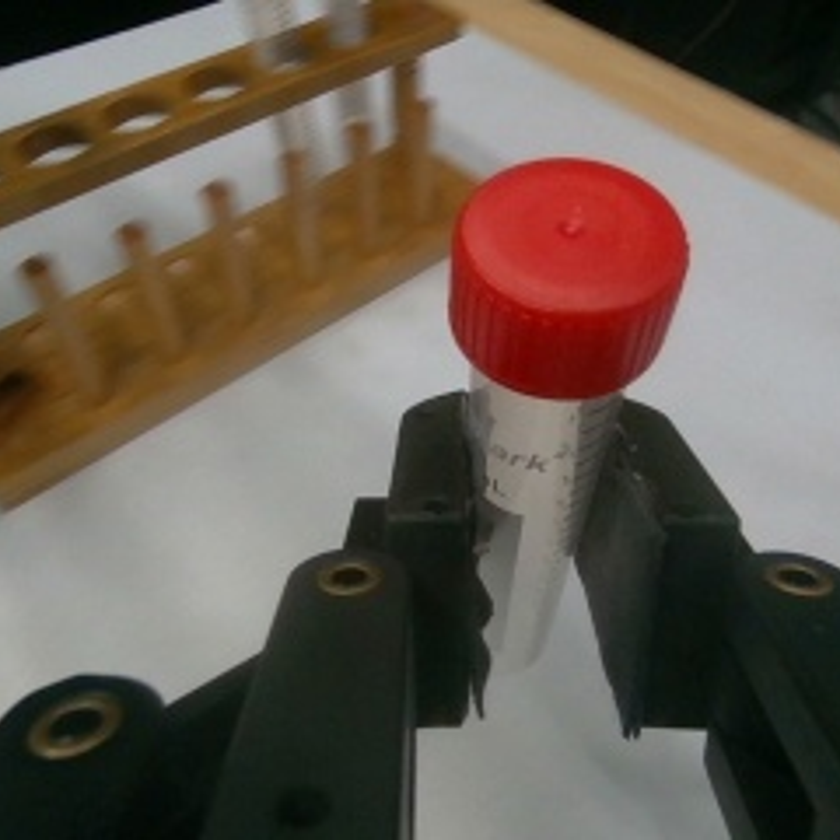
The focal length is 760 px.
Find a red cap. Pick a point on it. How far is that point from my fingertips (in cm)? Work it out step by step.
Where the fingertips would meet: pixel (514, 463), depth ≈ 11.2 cm
Red cap: pixel (572, 236), depth ≈ 5.3 cm
Ahead = object depth − fingertip depth = 5.3 − 11.2 = -5.9 cm
Right of the fingertips ≈ -0.1 cm
Down from the fingertips ≈ -1.9 cm
Straight-line distance = √(ahead² + right² + down²) = √((-5.9)² + (-0.1)² + (-1.9)²) = 6.2 cm
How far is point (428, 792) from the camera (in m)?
0.204
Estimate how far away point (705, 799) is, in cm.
20.5
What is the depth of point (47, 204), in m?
0.231
